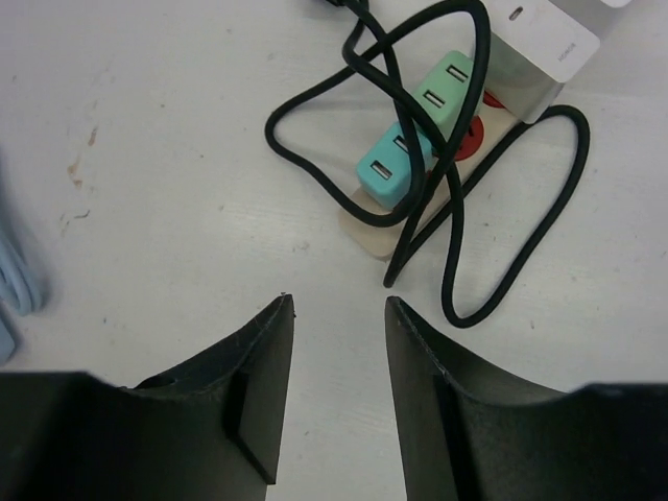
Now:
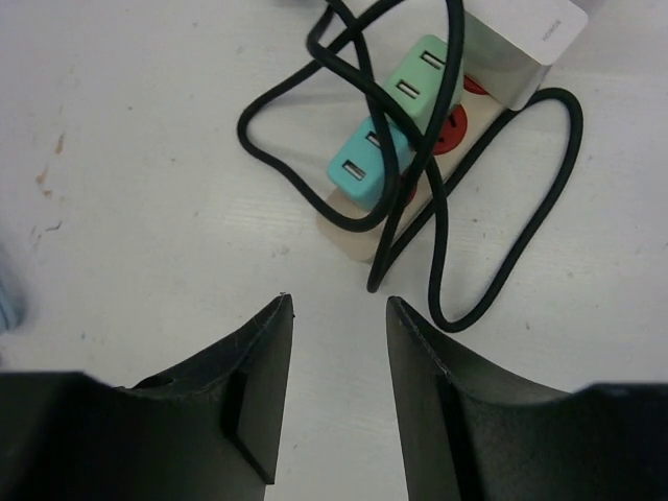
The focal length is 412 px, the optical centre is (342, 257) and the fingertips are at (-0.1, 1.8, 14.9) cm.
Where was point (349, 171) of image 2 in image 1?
[376, 171]
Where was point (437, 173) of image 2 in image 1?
[457, 177]
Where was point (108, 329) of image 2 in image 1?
[129, 315]
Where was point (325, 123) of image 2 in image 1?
[348, 128]
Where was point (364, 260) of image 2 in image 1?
[382, 256]
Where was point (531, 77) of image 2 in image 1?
[545, 94]
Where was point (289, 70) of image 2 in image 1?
[318, 77]
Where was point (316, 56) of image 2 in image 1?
[351, 63]
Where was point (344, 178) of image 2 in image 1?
[371, 176]
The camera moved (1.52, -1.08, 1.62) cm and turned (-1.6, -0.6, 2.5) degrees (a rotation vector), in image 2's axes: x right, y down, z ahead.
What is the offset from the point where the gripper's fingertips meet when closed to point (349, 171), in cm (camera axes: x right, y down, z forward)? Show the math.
Same point in image 1: (376, 171)
Lens distortion: small
Without the rotation = (376, 171) rotated by (1.6, 0.6, -2.5) degrees = (377, 157)
Disparity in x = 377 - 349 = 28 px
Pixels from centre = 377 - 342 = 35 px
Depth = (focal length · move right - pixels from centre · move ahead) / disparity = (412 · 1.52 - 35 · 1.62) / 28 = (626.24 - 56.7) / 28 = 569.54 / 28 = 20.3 cm
Right of the camera = (x - centre x) · depth / focal length = (349 - 342) · 20.3 / 412 = 0.3 cm
Down from the camera = (y - centre y) · depth / focal length = (171 - 257) · 20.3 / 412 = -4.2 cm
From the fingertips = (right, down, depth) - fingertips = (0.3, -4.2, 20.3) - (-0.1, 1.8, 14.9) = (0.4, -6.0, 5.4) cm
Between the fingers? no
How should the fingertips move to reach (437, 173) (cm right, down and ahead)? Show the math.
Same point in image 1: (457, 177)
Lens distortion: small
Without the rotation = (457, 177) rotated by (1.6, 0.6, -2.5) degrees = (458, 160)
Disparity in x = 458 - 437 = 21 px
Pixels from centre = 458 - 342 = 116 px
Depth = (focal length · move right - pixels from centre · move ahead) / disparity = (412 · 1.52 - 116 · 1.62) / 21 = (626.24 - 187.92) / 21 = 438.32 / 21 = 20.9 cm
Right of the camera = (x - centre x) · depth / focal length = (437 - 342) · 20.9 / 412 = 4.8 cm
Down from the camera = (y - centre y) · depth / focal length = (173 - 257) · 20.9 / 412 = -4.3 cm
From the fingertips = (right, down, depth) - fingertips = (4.8, -4.3, 20.9) - (-0.1, 1.8, 14.9) = (4.9, -6.1, 6.0) cm
Between the fingers? no
